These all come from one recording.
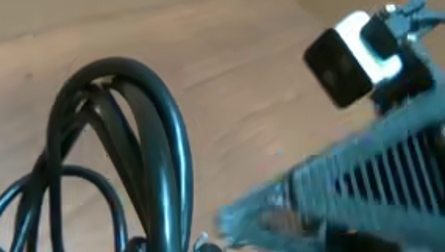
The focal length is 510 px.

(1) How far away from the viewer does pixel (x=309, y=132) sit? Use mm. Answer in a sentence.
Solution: Its depth is about 800 millimetres.
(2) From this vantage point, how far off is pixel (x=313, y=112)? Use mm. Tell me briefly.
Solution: Somewhere near 837 millimetres.
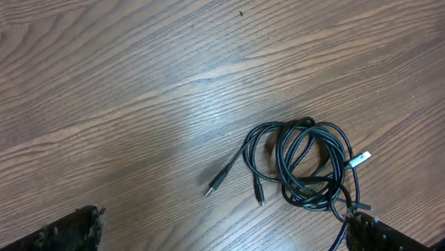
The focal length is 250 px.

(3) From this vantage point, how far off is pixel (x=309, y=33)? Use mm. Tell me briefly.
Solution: 348 millimetres.
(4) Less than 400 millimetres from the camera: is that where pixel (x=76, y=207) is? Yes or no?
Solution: Yes
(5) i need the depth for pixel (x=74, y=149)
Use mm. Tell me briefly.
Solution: 297 millimetres or so.
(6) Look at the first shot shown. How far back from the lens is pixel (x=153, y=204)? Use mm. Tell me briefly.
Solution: Around 100 millimetres.
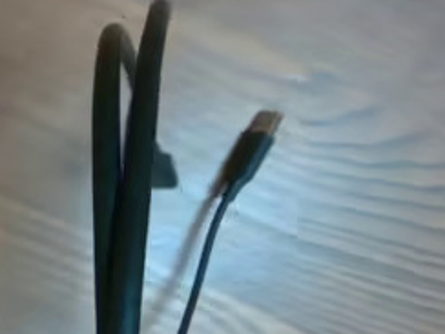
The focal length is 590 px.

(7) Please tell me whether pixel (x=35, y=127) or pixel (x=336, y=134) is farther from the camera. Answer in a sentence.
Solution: Pixel (x=336, y=134) is the farther one.
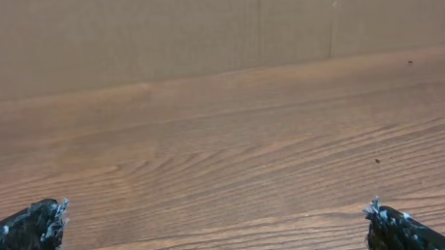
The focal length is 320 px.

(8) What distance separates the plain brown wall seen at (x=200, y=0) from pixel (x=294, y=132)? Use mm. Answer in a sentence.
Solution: That's roughly 296 millimetres.
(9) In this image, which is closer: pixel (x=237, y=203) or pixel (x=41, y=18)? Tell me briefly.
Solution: Pixel (x=237, y=203), by the look of it.
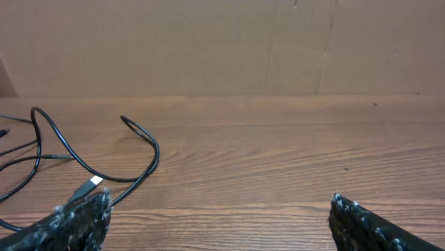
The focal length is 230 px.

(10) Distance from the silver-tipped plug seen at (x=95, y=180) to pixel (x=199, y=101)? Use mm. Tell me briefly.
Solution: Looks like 325 millimetres.
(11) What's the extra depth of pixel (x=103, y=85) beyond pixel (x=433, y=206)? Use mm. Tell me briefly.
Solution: About 294 millimetres further away.
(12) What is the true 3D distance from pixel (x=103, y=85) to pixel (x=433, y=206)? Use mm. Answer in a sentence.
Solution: It comes to 705 millimetres.
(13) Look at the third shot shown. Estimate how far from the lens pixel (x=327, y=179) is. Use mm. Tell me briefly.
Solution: 320 millimetres, roughly.
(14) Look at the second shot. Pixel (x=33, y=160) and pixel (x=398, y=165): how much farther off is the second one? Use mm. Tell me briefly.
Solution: 80 millimetres, approximately.
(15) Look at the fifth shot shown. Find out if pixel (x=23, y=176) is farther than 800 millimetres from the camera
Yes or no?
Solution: No
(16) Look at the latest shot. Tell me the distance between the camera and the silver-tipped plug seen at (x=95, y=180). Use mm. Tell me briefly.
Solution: Maybe 329 millimetres.
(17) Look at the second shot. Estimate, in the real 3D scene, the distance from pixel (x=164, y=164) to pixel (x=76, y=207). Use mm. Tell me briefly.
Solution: Estimated: 112 millimetres.
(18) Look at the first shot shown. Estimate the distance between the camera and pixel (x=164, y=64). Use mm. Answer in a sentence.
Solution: It's about 762 millimetres away.
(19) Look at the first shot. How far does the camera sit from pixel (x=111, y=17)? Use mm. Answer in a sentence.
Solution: Its depth is about 781 millimetres.
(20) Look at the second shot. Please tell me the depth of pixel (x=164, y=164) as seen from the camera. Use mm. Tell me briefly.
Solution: Estimated at 314 millimetres.
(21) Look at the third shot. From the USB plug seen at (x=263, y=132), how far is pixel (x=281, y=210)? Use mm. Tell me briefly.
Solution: Close to 41 millimetres.
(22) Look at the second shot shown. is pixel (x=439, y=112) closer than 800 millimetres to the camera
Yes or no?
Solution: Yes
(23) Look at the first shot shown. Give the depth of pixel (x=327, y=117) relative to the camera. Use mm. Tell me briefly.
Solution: Depth: 838 millimetres.
